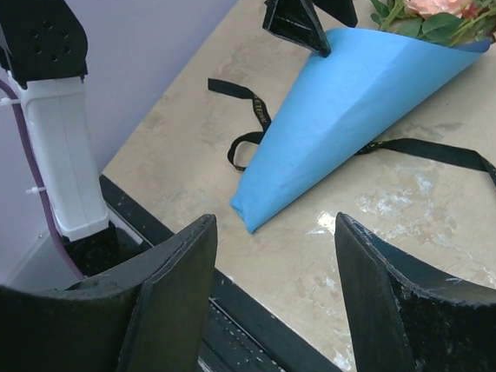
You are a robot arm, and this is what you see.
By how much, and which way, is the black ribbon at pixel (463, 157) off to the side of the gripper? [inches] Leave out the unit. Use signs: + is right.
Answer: +9.2
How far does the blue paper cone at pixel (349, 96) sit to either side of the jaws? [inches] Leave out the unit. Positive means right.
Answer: +3.4
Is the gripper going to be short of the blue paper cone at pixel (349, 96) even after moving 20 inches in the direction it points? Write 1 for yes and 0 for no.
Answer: 0
